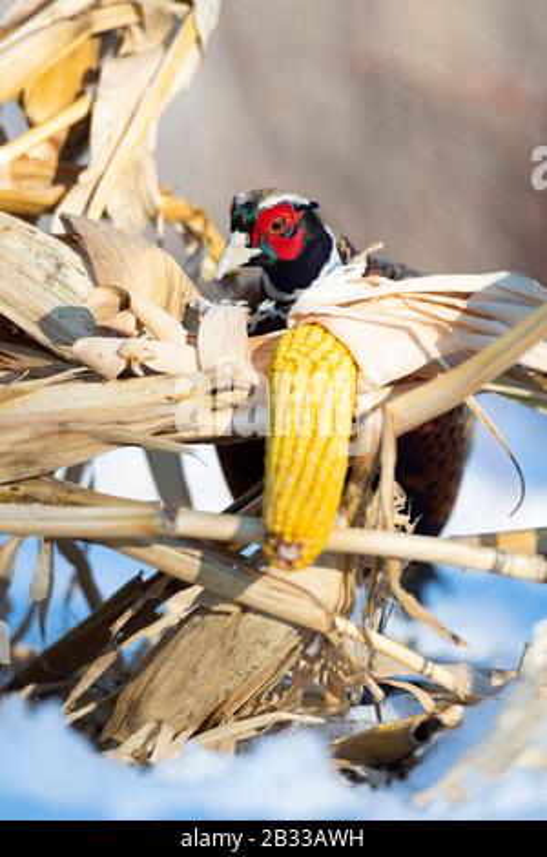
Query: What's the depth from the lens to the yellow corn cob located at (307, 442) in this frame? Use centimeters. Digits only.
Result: 122.1
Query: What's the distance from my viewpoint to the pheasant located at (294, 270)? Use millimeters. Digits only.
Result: 1432
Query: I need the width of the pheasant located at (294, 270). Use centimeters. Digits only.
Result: 18.7
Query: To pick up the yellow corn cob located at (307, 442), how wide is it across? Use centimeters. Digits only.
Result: 4.8
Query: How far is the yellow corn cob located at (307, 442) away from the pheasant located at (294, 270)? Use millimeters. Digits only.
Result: 243
